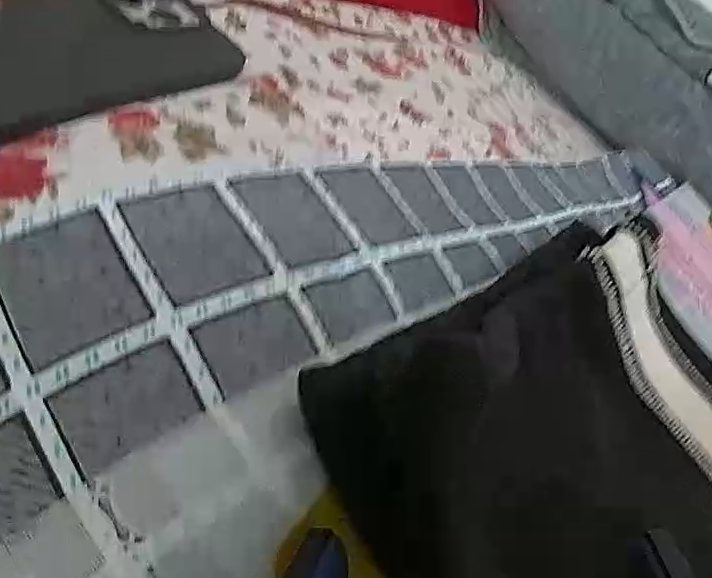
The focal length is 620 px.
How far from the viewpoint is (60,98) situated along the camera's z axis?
0.172m

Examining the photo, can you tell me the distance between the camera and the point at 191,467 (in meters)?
0.123

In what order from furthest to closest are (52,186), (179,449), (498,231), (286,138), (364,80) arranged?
(364,80)
(498,231)
(286,138)
(52,186)
(179,449)

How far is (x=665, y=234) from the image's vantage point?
424mm

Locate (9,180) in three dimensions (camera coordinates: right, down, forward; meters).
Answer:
(-0.094, -0.032, 0.146)

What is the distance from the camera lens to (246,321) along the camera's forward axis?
0.154 meters

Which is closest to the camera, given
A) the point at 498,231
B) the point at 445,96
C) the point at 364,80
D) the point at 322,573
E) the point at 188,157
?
the point at 322,573

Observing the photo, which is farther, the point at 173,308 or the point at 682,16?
the point at 682,16

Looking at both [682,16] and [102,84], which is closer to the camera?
[102,84]

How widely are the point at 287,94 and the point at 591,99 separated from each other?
0.343 metres

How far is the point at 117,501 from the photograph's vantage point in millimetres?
112

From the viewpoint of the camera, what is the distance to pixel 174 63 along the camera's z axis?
0.707 ft

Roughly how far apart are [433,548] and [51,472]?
8.2 centimetres

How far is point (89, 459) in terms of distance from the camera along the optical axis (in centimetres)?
11.5

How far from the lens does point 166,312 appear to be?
14.3 cm

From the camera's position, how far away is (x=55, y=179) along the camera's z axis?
153 mm

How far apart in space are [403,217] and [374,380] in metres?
0.101

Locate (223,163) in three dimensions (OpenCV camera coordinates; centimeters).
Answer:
(-4.3, -4.0, 19.1)

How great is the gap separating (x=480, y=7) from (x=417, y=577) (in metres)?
0.527

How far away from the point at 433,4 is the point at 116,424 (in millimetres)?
448

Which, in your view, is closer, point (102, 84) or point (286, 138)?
point (102, 84)

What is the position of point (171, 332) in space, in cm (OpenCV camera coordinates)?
(-4.3, 0.9, 14.0)

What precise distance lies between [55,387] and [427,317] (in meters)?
0.116
